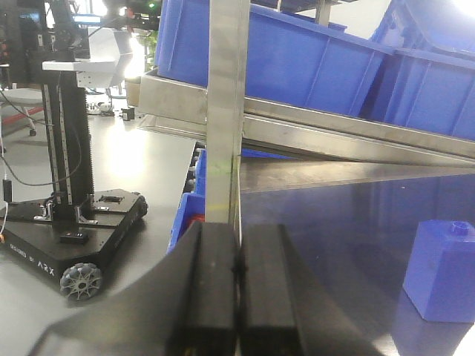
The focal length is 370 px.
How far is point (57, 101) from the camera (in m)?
1.360
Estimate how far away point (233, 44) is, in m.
0.589
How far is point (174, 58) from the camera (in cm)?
68.8
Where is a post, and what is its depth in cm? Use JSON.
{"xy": [224, 111], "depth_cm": 62.6}
